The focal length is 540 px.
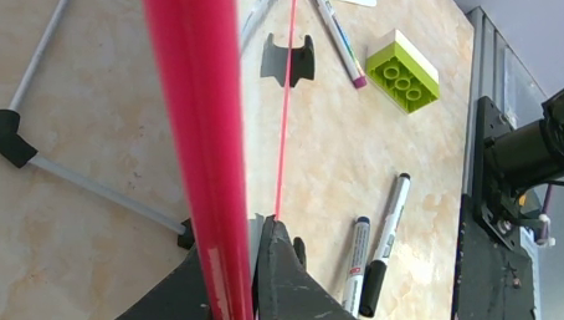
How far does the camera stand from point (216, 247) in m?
0.072

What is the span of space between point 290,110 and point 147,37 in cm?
11.5

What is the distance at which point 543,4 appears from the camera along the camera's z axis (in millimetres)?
783

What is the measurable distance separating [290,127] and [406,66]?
0.156 m

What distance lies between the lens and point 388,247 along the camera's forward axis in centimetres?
38.1

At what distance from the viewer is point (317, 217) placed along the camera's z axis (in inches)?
13.93

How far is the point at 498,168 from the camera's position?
56.2cm

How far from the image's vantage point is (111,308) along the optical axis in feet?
0.747

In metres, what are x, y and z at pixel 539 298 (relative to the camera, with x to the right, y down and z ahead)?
(0.255, 0.137, 0.551)

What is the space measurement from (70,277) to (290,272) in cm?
14.4

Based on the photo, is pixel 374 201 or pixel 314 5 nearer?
pixel 374 201

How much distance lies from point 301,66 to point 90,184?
19.5 cm

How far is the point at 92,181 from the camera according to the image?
0.244 meters

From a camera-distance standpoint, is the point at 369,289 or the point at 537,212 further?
the point at 537,212

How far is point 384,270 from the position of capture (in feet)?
1.201

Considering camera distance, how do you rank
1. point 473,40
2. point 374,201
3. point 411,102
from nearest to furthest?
point 374,201 → point 411,102 → point 473,40

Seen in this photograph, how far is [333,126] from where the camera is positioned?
411 mm

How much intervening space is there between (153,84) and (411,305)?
0.241 meters

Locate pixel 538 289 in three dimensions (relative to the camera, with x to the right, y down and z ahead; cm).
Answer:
(25.5, 12.9, 55.3)

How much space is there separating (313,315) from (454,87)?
0.570 m

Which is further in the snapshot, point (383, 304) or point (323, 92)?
point (323, 92)

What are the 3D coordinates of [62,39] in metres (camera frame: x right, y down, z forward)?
(-0.111, -0.061, 0.263)

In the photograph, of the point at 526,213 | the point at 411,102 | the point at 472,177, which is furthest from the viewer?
the point at 526,213
